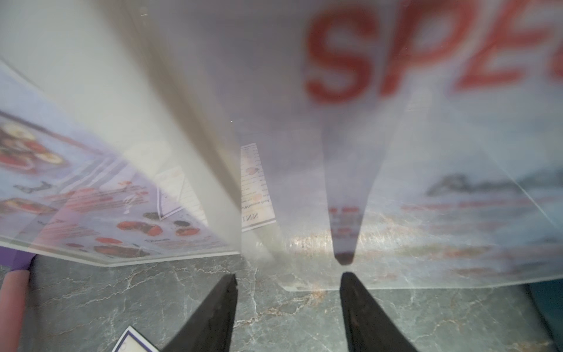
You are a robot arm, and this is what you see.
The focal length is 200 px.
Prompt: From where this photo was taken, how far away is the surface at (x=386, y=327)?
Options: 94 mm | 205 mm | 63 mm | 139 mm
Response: 63 mm

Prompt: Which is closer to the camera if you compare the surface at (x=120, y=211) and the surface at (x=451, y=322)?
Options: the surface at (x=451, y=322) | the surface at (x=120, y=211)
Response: the surface at (x=120, y=211)

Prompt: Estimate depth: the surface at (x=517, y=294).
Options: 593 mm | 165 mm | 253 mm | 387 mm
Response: 165 mm

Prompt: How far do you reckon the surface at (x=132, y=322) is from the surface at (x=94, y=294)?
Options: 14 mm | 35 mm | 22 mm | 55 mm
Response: 55 mm

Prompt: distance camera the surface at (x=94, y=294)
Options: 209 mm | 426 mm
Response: 209 mm

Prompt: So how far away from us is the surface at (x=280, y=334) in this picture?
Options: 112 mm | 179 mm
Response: 179 mm

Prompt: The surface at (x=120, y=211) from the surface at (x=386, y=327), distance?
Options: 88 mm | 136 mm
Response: 136 mm

